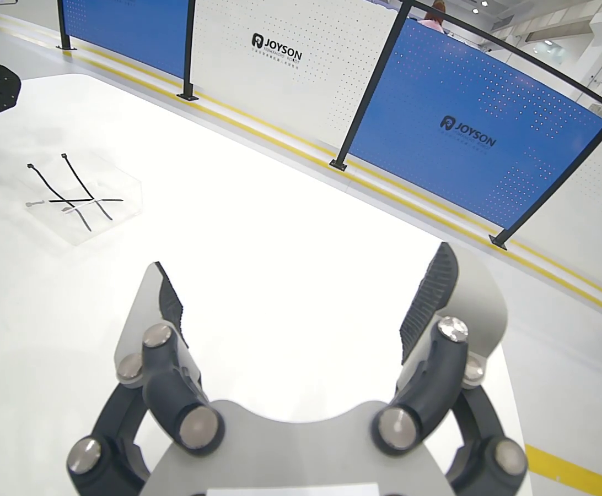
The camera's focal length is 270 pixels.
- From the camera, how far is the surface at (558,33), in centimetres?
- Somewhere near 481.4 centimetres.
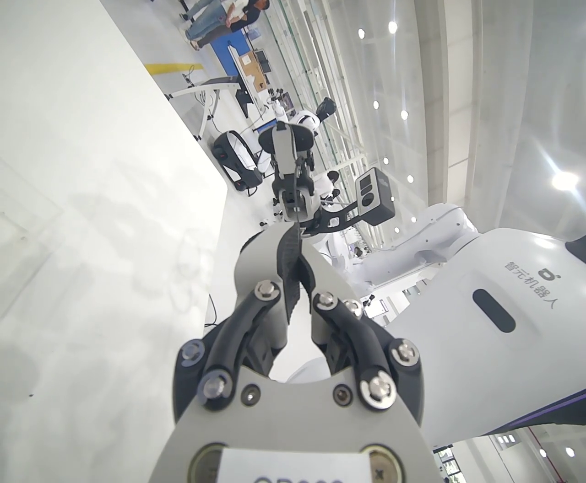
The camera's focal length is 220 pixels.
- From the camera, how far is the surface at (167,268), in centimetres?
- Somewhere near 30.3 centimetres.
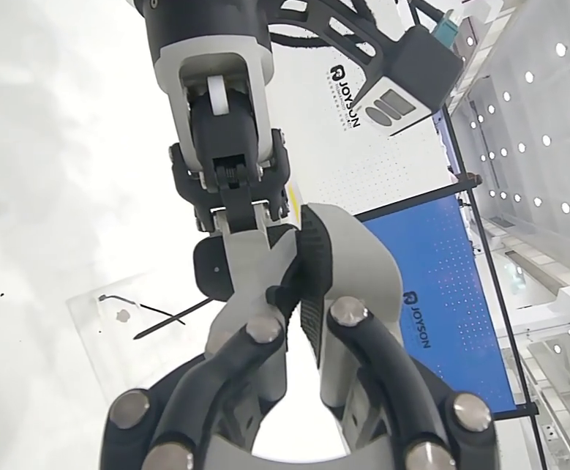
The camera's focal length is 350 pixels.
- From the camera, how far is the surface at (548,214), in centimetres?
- Somewhere near 674.2 centimetres.
